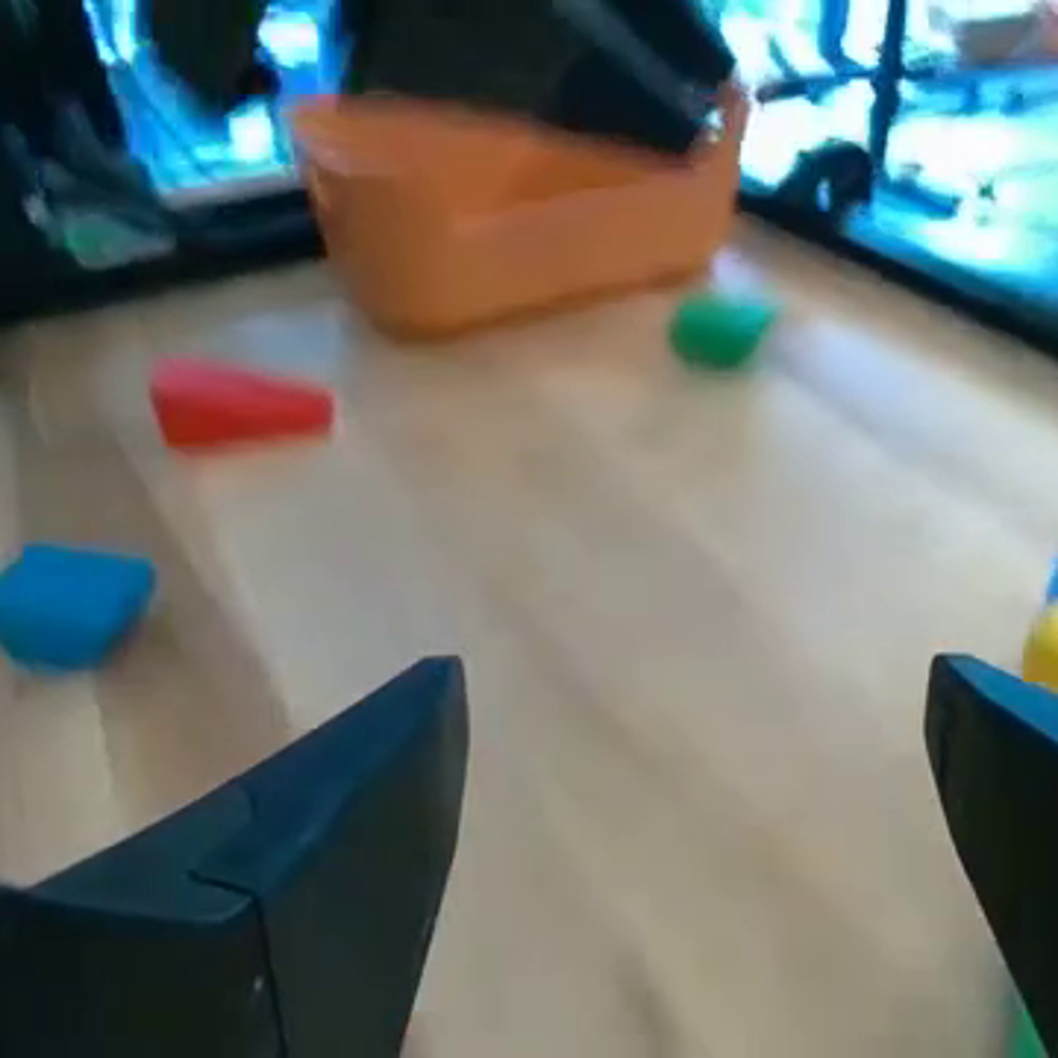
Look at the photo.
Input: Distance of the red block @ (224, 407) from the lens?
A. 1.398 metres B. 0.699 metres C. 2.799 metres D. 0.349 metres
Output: D
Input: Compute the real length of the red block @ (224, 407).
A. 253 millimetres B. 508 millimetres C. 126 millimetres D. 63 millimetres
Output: D
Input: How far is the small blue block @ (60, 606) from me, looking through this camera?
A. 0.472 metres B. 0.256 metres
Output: B
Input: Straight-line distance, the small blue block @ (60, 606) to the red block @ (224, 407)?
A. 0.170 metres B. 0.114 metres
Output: B
